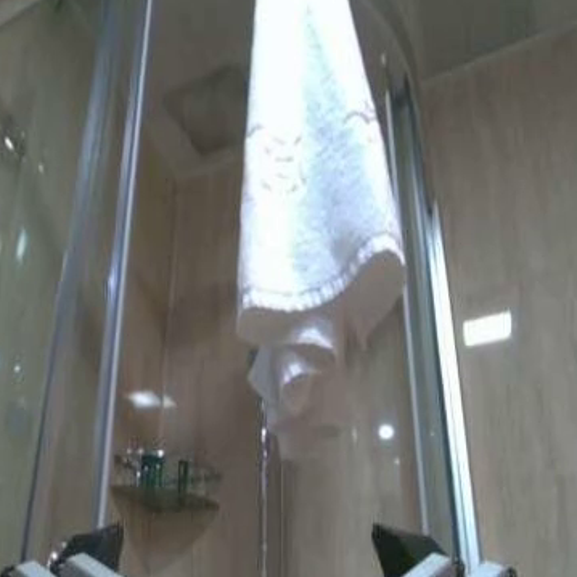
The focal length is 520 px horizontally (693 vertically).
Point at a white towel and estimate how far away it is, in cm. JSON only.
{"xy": [322, 270], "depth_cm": 60.3}
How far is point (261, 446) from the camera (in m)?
1.441
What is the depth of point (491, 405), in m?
1.231
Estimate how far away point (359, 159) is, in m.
0.594
